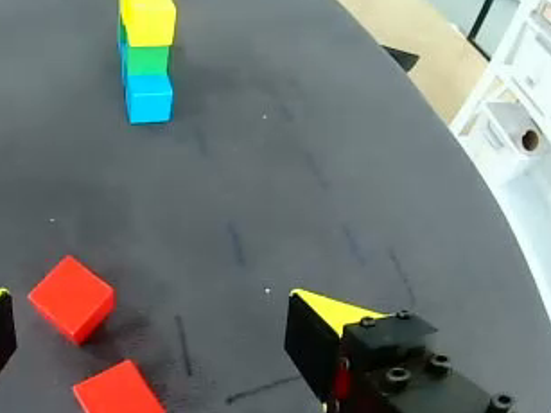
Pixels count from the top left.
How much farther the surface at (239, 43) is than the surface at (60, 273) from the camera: 0.214 m.
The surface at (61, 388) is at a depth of 0.152 m.
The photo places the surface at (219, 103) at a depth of 0.306 m.
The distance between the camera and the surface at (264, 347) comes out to 0.204 m.
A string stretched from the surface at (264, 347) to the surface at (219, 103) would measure 0.198 m.
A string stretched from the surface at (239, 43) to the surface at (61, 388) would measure 0.350 m.
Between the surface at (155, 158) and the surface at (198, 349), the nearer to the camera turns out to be the surface at (198, 349).
